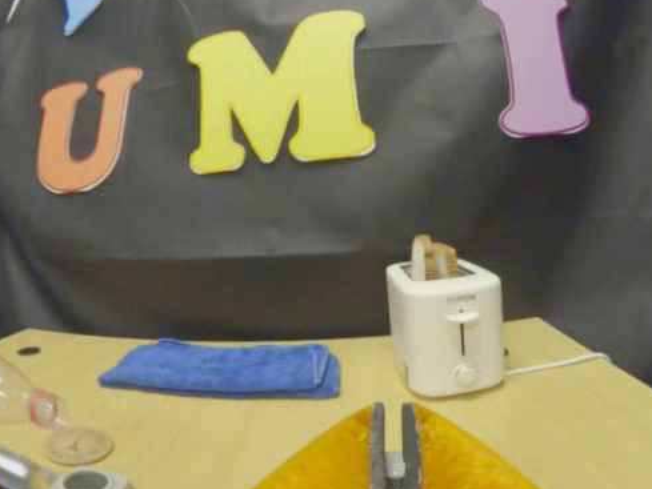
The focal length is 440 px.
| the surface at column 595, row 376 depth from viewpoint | 19.2 in. |
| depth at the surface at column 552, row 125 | 25.3 in. |
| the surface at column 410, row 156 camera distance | 28.4 in. |
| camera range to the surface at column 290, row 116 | 30.8 in. |
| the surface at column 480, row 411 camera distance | 18.2 in. |
